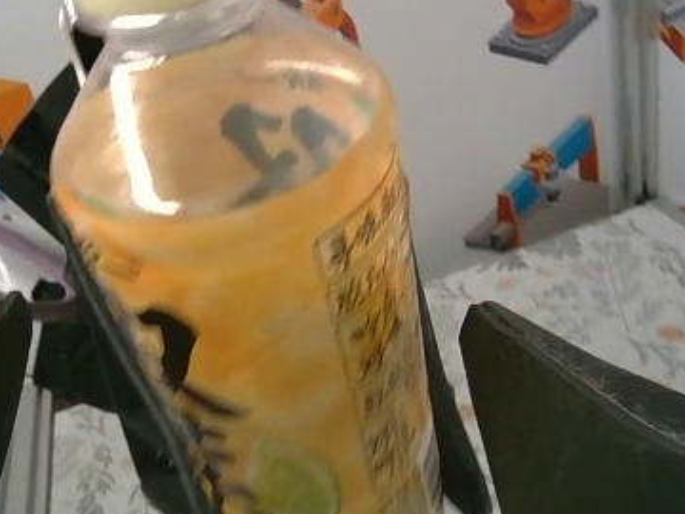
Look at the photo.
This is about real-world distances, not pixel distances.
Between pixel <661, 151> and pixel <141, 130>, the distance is 89 centimetres.
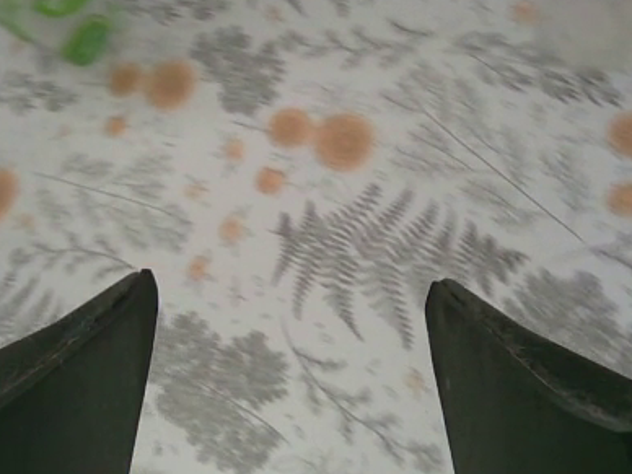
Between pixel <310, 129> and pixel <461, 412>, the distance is 33 centimetres.
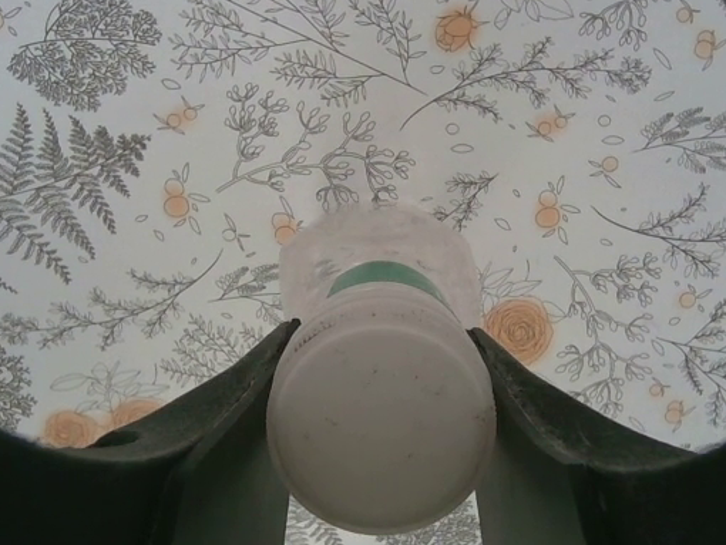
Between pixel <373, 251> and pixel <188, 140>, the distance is 11 centimetres.
